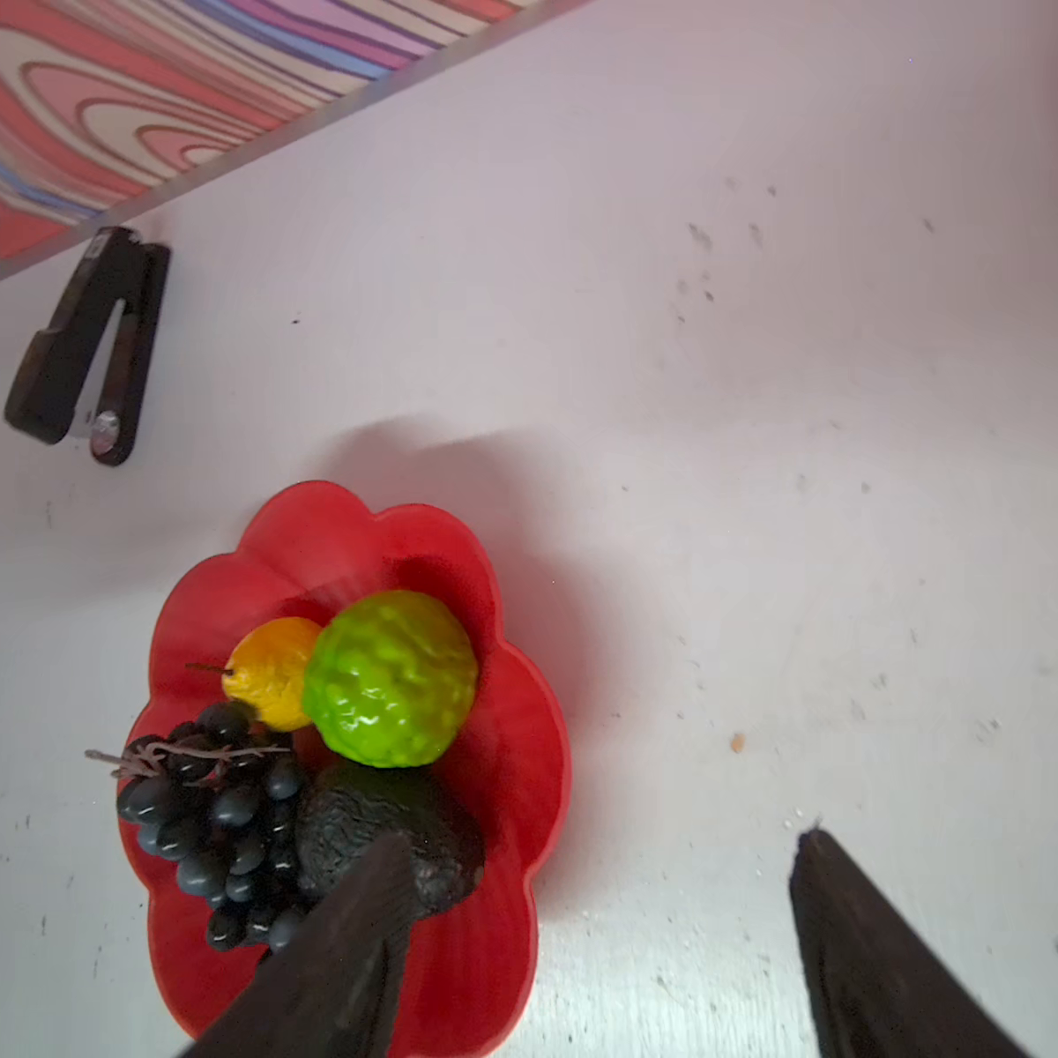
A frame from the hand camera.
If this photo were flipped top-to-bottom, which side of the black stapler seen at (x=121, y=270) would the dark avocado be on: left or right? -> right
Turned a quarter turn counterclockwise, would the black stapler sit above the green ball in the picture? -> no
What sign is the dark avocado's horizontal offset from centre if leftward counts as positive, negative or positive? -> positive
